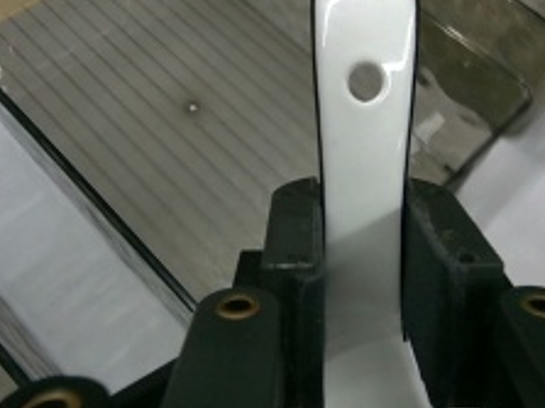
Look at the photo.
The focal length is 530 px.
Question: Depth estimate for pixel 89,74, please. Give it in cm.
Answer: 28.9

Question: the depth at pixel 362,113? Give it in cm.
Answer: 8.5

Question: How far into the scene is pixel 179,250, counting from the camera? Give it in cm.
Answer: 24.7

Question: Pixel 292,404 and pixel 179,250: distance? Give it in cm.
Answer: 17.4

Question: What is the depth value of pixel 292,404? Give it in cm.
Answer: 7.8

Question: Estimate depth: pixel 84,50. Give it in cm.
Answer: 29.6

